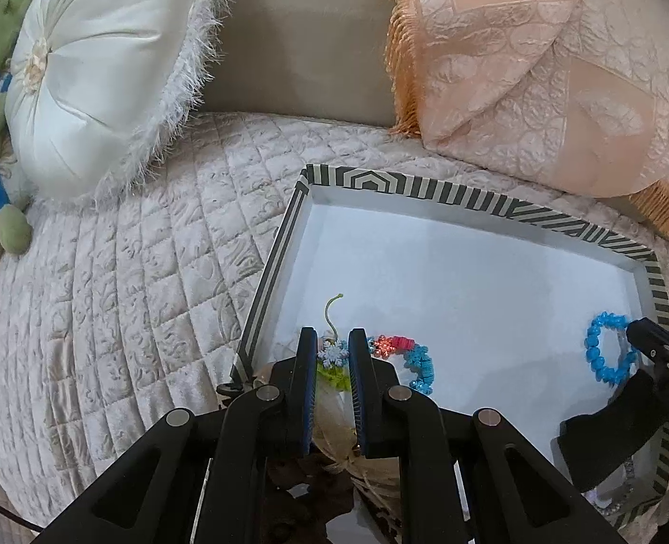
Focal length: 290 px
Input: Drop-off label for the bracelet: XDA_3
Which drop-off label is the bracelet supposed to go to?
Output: XDA_3
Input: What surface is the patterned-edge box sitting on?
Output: A pale quilted cover
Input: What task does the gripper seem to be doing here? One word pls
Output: Picking
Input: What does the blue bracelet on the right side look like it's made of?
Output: It looks like small blue beads or chips strung into a loop.
Input: What depth would a depth sensor at the camera report for the spot at pixel (564, 377)? Roughly is fine.
Output: 6 in
Input: Please identify which of the spot at pixel (174, 388) and the spot at pixel (160, 226) is nearest the camera.
Output: The spot at pixel (174, 388)
Input: the depth at the spot at (333, 352)? Roughly is fine.
Output: 6 in
